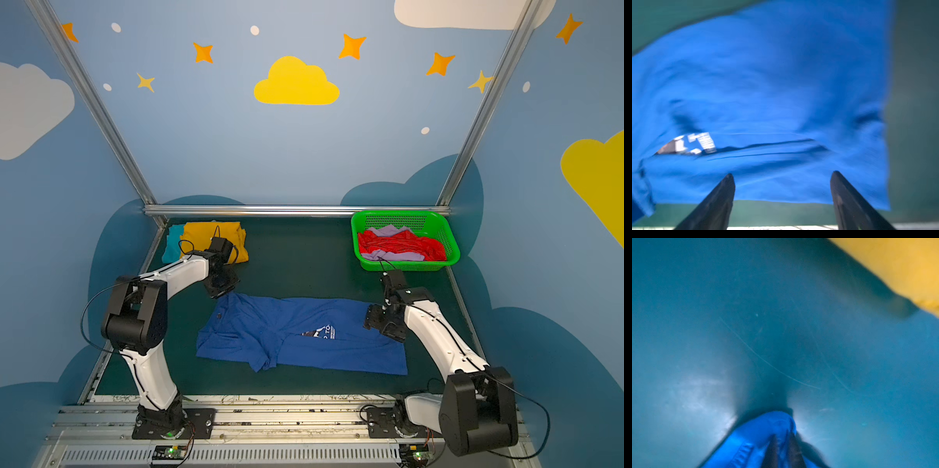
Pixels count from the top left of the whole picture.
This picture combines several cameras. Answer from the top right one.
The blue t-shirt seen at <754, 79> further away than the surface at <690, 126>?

no

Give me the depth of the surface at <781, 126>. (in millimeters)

156 millimeters

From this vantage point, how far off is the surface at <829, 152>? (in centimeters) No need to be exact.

16 centimeters

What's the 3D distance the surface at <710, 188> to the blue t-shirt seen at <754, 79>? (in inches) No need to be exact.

8 inches

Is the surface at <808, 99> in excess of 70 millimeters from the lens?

yes

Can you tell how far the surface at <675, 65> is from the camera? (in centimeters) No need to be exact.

15 centimeters

